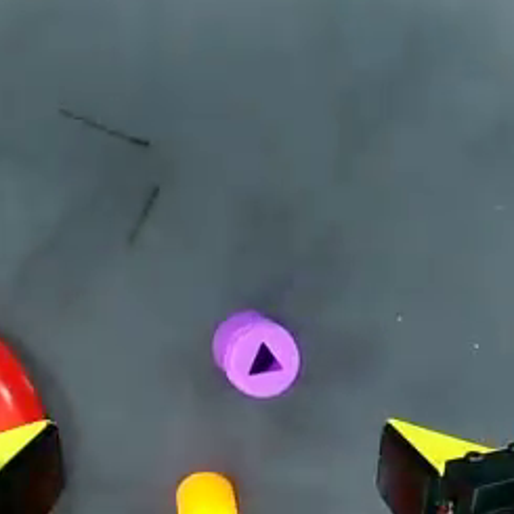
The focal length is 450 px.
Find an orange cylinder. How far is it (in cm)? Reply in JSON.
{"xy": [206, 498], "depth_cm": 20.2}
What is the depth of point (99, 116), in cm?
22.7
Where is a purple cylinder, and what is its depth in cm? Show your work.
Pixel: (257, 355)
Opposite edges: (229, 380), (283, 327)
Size in pixels = √((283 - 229)² + (380 - 327)²) = 76 px
Physical size ≈ 3.2 cm
Distance from the camera = focal length · physical size / size in pixels = 450 · 3.2 / 76 = 18.9 cm
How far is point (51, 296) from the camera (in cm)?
22.3
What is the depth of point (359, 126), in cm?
23.8
